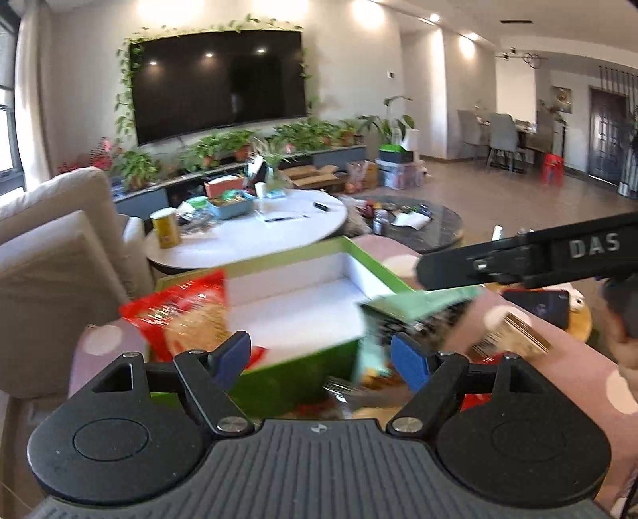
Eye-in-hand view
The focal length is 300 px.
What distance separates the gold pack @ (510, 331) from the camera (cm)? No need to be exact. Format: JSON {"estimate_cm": 29}
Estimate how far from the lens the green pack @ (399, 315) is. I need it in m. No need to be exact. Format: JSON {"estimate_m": 0.19}
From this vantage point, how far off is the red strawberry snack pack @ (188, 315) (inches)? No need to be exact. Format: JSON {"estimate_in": 10}
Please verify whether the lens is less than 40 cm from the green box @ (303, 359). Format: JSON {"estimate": true}
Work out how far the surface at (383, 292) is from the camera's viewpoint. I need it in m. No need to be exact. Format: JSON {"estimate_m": 0.36}
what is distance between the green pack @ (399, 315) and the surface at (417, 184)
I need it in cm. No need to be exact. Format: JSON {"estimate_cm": 301}
